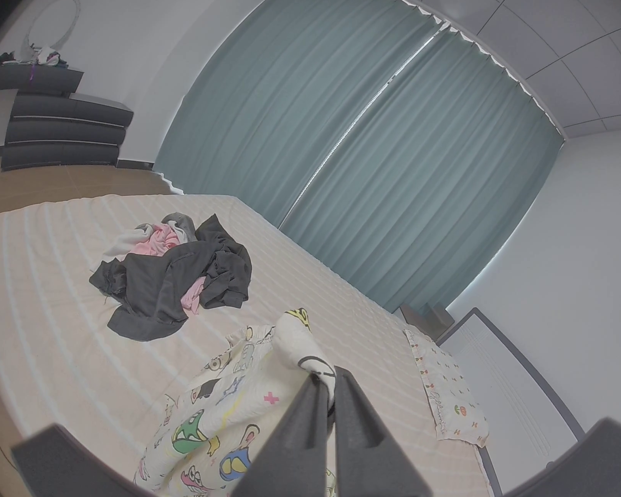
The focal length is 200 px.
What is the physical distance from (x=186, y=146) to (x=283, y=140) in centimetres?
105.2

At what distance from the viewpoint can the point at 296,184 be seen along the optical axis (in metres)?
1.599

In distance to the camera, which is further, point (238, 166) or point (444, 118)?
point (238, 166)

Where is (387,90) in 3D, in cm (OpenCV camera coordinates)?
(57.8, -127.4, 128.1)

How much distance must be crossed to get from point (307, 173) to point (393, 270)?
1.066m

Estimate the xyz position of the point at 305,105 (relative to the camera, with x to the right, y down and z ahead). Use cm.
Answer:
(-5.9, -116.3, 144.6)

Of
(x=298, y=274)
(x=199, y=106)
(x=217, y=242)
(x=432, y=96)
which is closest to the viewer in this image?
(x=217, y=242)

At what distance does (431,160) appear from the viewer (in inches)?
52.37

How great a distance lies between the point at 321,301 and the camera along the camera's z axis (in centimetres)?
91.6

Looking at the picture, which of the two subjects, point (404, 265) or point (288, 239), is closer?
point (288, 239)

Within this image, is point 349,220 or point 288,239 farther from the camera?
point 349,220

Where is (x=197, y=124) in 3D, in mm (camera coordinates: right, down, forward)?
(-1119, -1222, 1666)

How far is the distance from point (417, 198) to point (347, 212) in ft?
1.860

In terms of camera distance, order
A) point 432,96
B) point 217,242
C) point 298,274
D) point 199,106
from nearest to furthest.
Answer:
point 217,242 < point 298,274 < point 432,96 < point 199,106

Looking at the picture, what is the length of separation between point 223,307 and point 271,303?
186mm

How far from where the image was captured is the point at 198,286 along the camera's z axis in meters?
0.494

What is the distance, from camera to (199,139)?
66.71 inches

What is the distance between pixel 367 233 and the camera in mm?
1564

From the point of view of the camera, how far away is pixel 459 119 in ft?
3.925

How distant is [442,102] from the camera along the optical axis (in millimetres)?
1201

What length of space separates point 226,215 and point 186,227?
539 millimetres

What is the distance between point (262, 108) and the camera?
59.71 inches

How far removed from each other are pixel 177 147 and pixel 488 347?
3.151 meters
